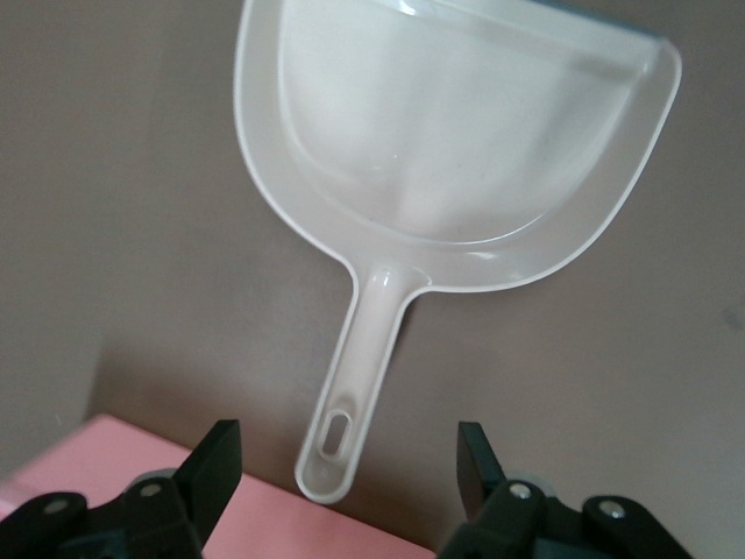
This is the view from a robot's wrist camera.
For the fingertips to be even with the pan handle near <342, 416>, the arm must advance 10 cm.
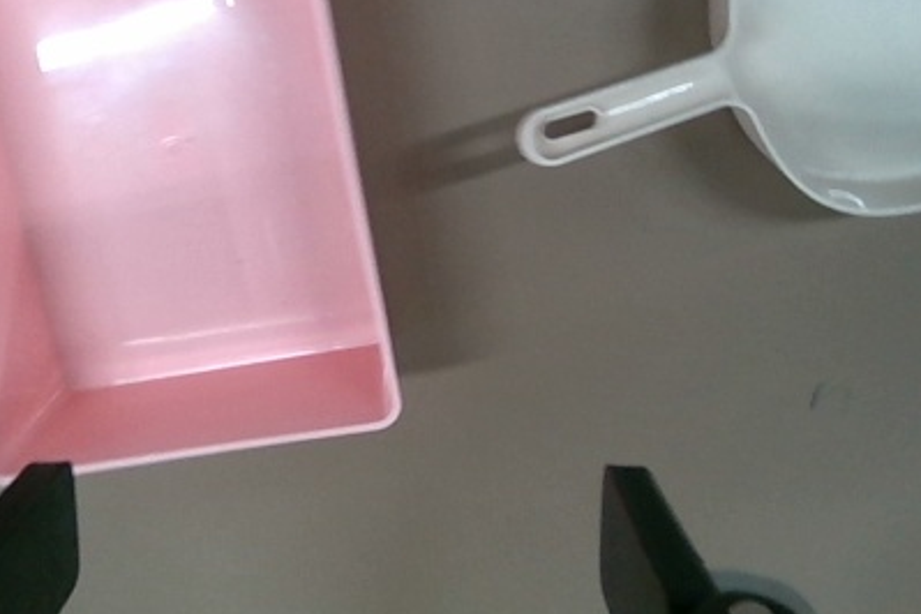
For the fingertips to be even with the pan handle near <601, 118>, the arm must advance 33 cm.
